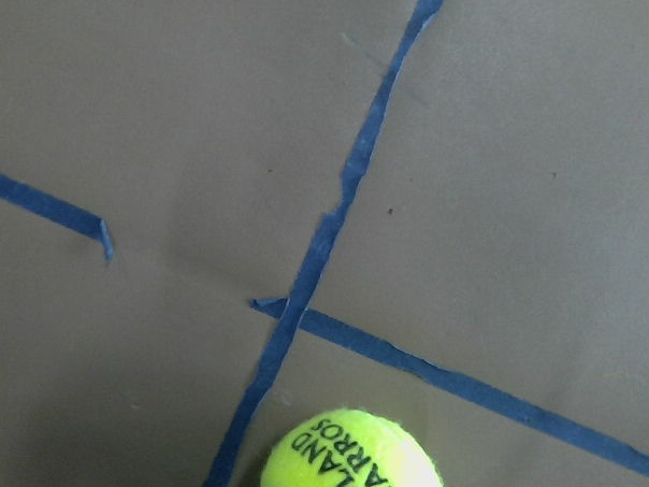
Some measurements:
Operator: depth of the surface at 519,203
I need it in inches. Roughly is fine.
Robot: 9
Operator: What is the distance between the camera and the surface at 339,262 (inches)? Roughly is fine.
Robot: 9
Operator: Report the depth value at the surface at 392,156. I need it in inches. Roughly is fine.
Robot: 9
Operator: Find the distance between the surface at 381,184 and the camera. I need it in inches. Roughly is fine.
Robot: 9
